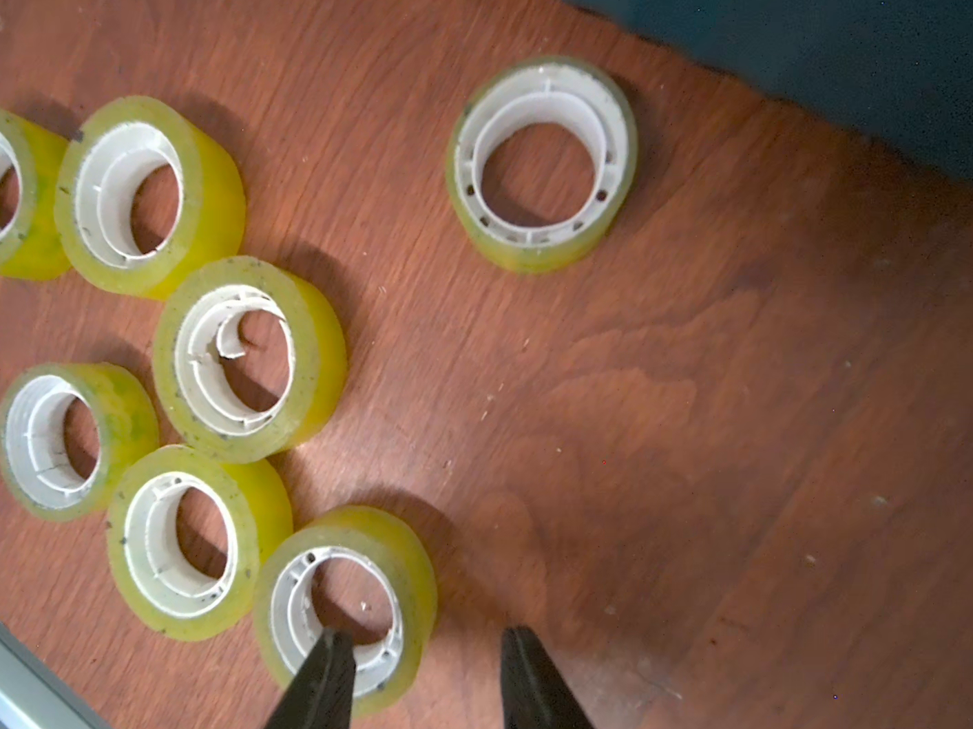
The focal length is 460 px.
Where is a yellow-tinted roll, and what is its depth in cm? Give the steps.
Position in the image: (187, 604)
Opposite edges: (144, 621), (229, 463)
Size in the image = √((229 − 144)² + (621 − 463)²) = 179 px
Actual size ≈ 4.8 cm
Distance = focal length × actual size ÷ size in the image = 460 × 4.8 ÷ 179 = 12.3 cm
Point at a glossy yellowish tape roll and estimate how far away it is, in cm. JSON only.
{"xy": [59, 495], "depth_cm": 13.6}
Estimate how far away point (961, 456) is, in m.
0.10
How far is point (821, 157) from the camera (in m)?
0.10
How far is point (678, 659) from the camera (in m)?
0.11
